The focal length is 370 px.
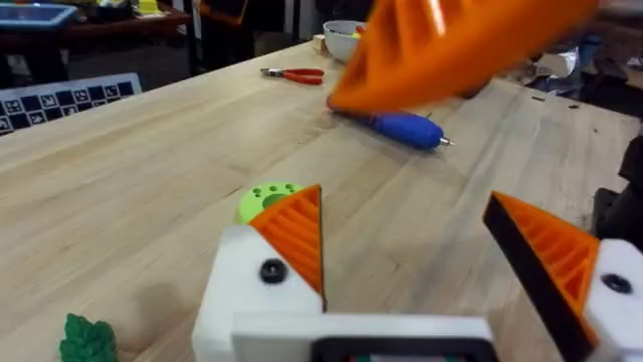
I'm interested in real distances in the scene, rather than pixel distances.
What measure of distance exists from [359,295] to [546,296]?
20.8 cm

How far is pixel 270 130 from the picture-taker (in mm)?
579

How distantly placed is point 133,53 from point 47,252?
354.5cm

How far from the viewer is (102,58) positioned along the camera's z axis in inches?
125.04

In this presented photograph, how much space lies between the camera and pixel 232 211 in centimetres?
41.9

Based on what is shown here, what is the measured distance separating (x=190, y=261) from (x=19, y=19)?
50.41 inches

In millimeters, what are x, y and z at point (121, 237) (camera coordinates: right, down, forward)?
(-201, 54, 373)

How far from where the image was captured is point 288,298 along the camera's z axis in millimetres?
132

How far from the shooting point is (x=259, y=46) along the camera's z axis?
2522mm

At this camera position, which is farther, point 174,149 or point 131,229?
point 174,149

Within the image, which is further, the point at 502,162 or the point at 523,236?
the point at 502,162

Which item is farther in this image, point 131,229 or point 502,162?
point 502,162

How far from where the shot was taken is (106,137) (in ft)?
1.703

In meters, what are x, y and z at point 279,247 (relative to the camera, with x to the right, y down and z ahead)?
(-0.017, 0.028, 0.162)

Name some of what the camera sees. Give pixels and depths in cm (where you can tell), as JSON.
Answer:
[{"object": "white bowl", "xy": [342, 36], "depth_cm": 80.9}, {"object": "green vegetable", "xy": [86, 337], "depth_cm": 26.0}, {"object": "bright green disc", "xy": [267, 196]}, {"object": "blue screwdriver", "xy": [403, 128], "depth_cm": 56.2}, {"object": "orange wedge", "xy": [296, 236], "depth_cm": 16.0}]

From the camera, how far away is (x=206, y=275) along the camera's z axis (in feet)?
1.131

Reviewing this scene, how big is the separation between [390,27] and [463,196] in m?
0.443

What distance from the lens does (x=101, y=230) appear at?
378mm
